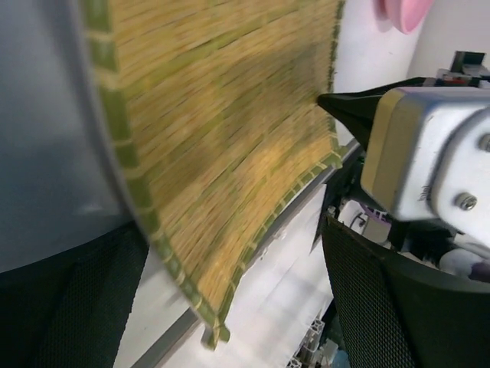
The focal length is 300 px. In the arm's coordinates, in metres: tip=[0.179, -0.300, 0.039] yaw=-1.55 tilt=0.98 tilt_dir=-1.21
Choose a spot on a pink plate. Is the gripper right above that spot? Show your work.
Pink plate: at (406, 13)
Where the gripper would land: (192, 200)
Offset right in the image ≈ 0.315 m
Offset up in the image ≈ 0.070 m
Image right, in the arm's axes = (cos(yaw), sin(yaw)) = (cos(-1.55), sin(-1.55)) = (0.021, -1.000)
Image up, in the arm's axes = (-sin(yaw), cos(yaw)) = (1.000, 0.021)
Move = offset right × image right + offset up × image up = 0.315 × (0.021, -1.000) + 0.070 × (1.000, 0.021) = (0.077, -0.314) m
Goal = tip + move = (0.179, -0.300) + (0.077, -0.314) = (0.256, -0.614) m
Length of the move = √(0.077² + (-0.314)²) = 0.323 m
Lined up (within 0.02 m)? 0.323 ≥ 0.02, so no
